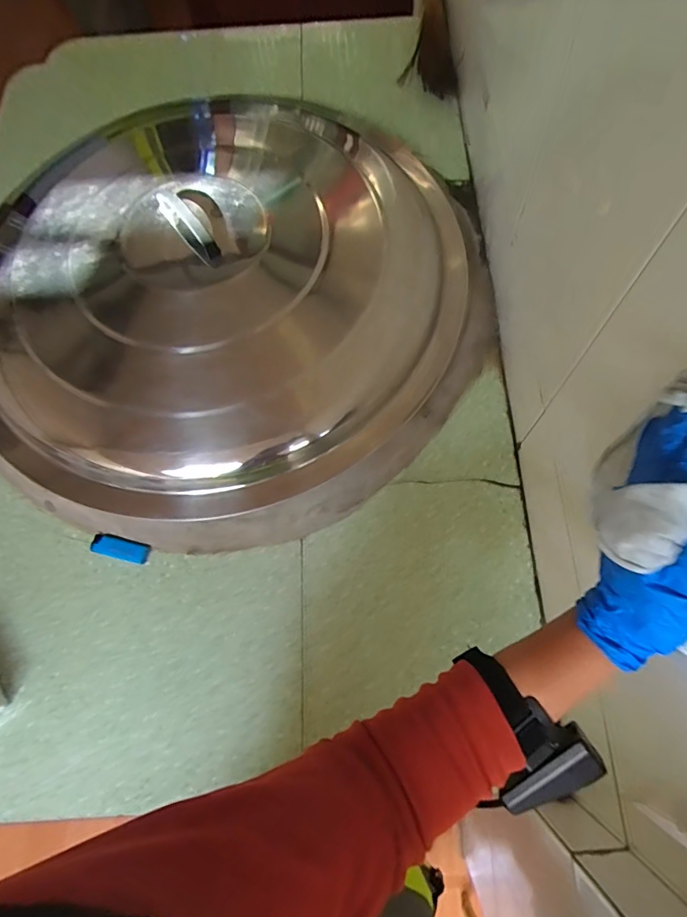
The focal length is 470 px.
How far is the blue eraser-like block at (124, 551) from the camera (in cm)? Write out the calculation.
Opposite edges: (91, 541), (149, 557)
Actual span ≈ 7.9 cm
Span in pixels = sqrt((149 - 91)^2 + (557 - 541)^2) = 60 px
Distance = focal length * actual span / span in pixels = 470 * 7.9 / 60 = 61.9 cm
